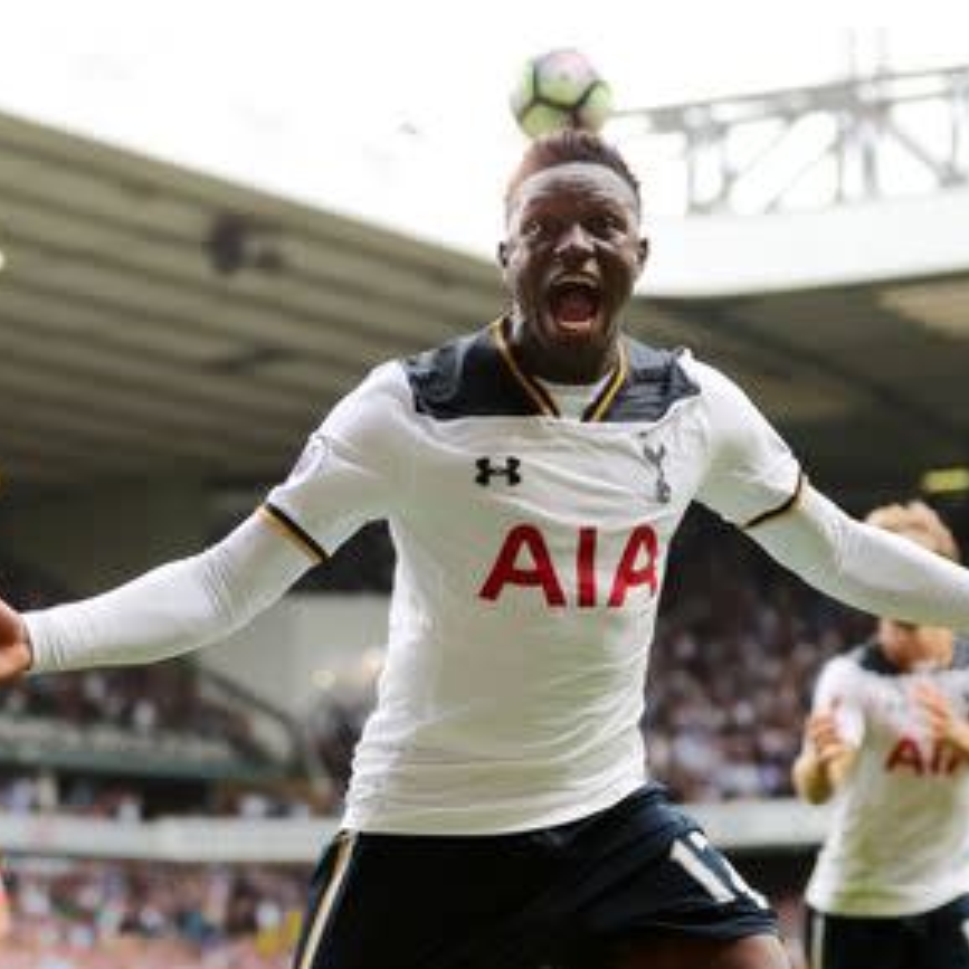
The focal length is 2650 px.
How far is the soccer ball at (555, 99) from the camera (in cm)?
784.4
